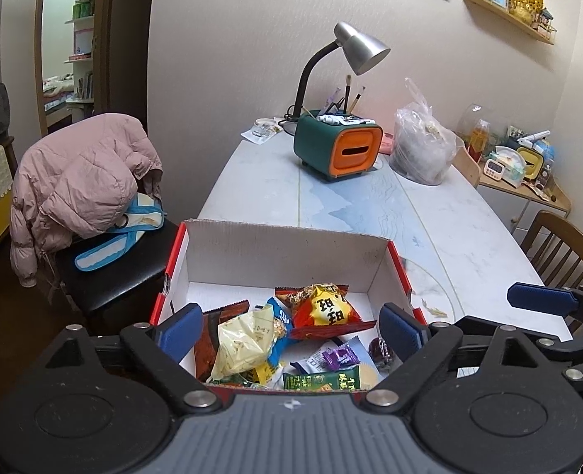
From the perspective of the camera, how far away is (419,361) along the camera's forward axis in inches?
2.87

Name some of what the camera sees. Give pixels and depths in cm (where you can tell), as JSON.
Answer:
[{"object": "blue packet", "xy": [285, 319], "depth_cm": 36.0}, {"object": "clear plastic bag", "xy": [423, 147]}, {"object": "pale yellow packet", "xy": [245, 342], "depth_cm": 27.2}, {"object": "green packet", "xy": [324, 382], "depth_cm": 30.7}, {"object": "marble table", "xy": [461, 226], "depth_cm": 69.1}, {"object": "wooden chair", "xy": [569, 247]}]

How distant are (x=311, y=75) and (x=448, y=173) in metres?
0.61

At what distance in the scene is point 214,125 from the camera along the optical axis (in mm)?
1170

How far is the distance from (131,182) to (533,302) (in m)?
0.96

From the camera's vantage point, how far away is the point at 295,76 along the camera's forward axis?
1048 mm

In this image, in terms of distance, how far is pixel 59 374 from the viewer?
57 mm

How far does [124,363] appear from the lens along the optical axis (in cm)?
8.2

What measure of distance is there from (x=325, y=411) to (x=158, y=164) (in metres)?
1.11

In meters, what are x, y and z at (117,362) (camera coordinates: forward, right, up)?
(0.081, -0.055, -0.040)

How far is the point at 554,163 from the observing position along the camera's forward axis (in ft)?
3.36

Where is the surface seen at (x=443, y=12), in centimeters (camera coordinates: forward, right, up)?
(84.4, 58.0, 85.1)

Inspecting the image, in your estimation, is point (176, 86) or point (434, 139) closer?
point (434, 139)

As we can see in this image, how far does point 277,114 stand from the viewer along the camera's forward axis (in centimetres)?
113.9

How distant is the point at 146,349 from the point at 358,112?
1.21 meters

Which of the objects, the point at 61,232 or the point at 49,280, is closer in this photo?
the point at 61,232

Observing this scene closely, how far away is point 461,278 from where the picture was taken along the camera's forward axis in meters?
0.53

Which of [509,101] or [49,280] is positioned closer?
[49,280]
